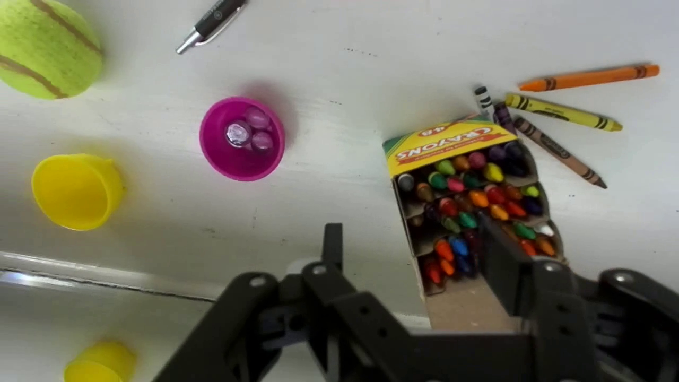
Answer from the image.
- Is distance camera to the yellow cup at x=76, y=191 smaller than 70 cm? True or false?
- true
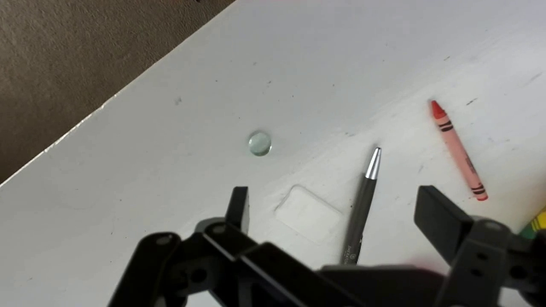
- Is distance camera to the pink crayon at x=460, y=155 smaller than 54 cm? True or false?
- true
